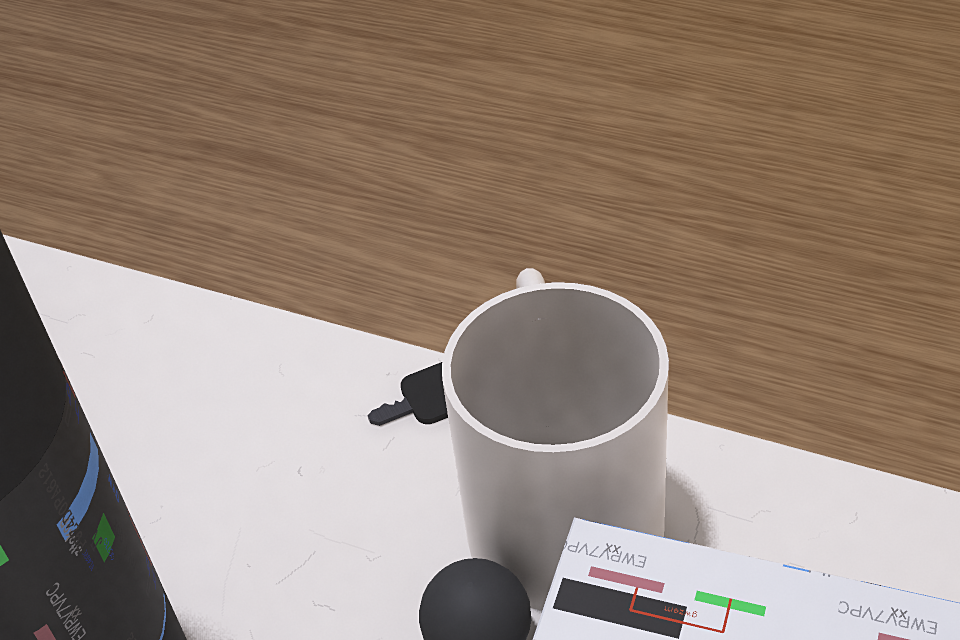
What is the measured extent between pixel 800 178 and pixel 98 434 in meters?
1.515

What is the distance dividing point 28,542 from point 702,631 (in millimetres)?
196

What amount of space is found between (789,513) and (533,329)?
0.411 ft

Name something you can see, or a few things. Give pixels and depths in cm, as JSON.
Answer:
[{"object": "mug", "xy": [555, 395], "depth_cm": 52.9}]

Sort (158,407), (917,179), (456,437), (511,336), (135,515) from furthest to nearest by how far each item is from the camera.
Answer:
(917,179) > (158,407) > (135,515) > (511,336) > (456,437)

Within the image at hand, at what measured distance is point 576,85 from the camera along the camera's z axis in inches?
84.13

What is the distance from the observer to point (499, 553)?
492 millimetres

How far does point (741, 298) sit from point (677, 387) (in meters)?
0.176

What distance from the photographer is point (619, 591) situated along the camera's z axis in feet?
1.371

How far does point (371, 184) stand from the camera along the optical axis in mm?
2013

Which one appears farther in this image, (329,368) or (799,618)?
(329,368)

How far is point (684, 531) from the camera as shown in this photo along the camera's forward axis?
1.725 ft

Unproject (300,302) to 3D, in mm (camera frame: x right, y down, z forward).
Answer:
(-243, -24, 1855)

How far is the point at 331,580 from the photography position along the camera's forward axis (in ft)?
1.718

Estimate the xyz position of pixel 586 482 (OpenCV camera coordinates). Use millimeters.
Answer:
(35, 53, 450)

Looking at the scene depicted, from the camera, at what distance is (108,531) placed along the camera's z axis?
1.373 feet

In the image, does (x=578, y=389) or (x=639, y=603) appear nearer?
(x=639, y=603)

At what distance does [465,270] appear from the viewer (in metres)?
1.872
